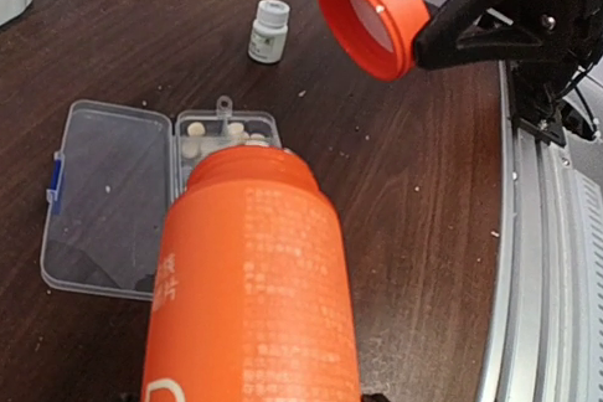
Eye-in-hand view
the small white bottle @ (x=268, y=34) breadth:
2.9 cm
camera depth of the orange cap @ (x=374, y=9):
13.0 cm
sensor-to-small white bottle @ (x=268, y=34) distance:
32.3 cm
